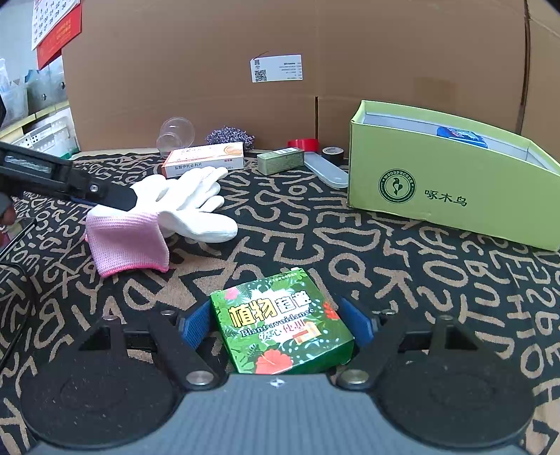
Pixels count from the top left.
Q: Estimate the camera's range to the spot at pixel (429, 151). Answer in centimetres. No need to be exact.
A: It's about 20 cm away.
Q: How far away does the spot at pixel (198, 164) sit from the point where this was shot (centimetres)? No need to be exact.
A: The spot at pixel (198, 164) sits about 34 cm away.
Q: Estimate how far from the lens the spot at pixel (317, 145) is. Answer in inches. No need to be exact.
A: 15 in from the camera.
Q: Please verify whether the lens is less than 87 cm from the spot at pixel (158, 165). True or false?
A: True
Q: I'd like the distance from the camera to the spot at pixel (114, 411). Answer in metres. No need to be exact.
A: 0.04 m.
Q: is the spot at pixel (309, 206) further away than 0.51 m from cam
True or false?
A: False
